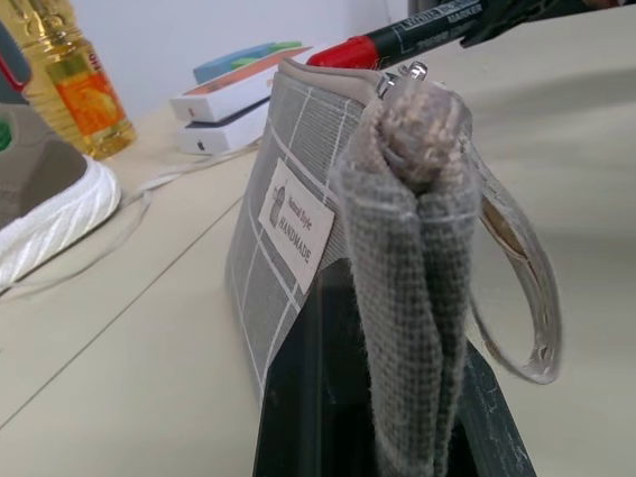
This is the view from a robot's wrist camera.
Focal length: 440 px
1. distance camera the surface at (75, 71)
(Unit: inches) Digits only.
20.0
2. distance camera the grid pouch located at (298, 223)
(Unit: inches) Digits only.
5.4
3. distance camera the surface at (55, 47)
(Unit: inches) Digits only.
19.3
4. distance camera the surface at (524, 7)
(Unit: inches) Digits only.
8.8
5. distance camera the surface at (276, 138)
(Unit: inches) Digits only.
6.6
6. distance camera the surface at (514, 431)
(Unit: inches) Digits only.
2.4
